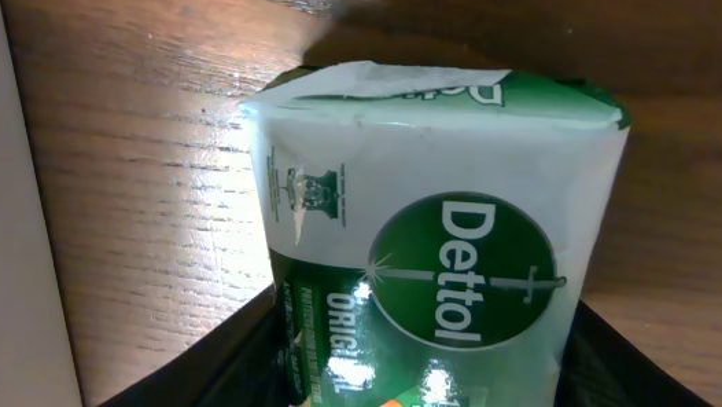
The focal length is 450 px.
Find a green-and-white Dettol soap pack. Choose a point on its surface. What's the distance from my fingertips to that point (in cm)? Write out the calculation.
Where the fingertips would meet: pixel (414, 321), depth ≈ 9.5 cm
Green-and-white Dettol soap pack: pixel (434, 215), depth ≈ 6.3 cm
Forward = object depth - fingertip depth = 6.3 - 9.5 = -3.2 cm
Right of the fingertips ≈ 0.3 cm
Down from the fingertips ≈ -2.7 cm
Straight-line distance = sqrt(forward^2 + right^2 + down^2) = sqrt((-3.2)^2 + 0.3^2 + (-2.7)^2) = 4.2 cm
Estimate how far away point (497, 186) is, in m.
0.061
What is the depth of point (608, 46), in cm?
8.1
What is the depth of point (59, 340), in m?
0.116
